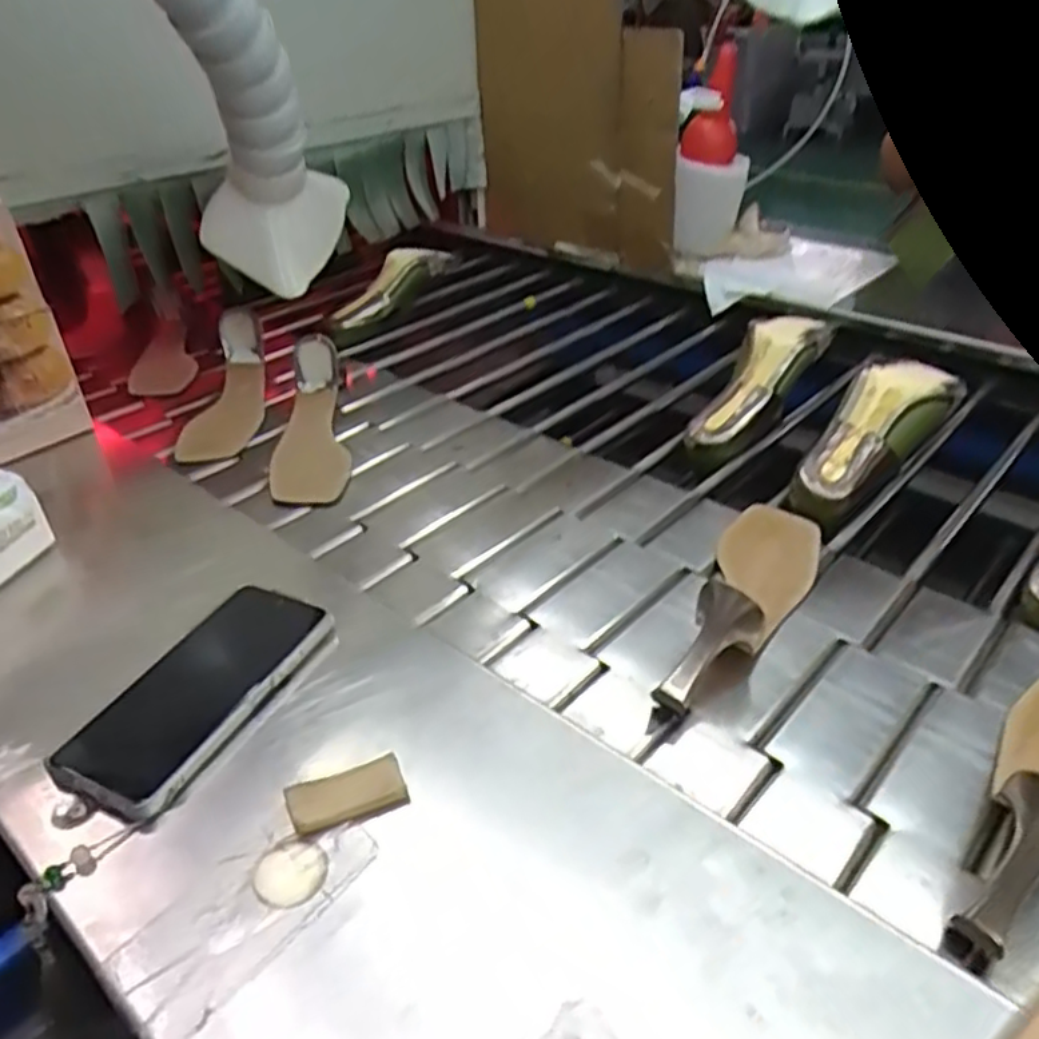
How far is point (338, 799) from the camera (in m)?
0.424
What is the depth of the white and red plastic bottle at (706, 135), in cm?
111.7
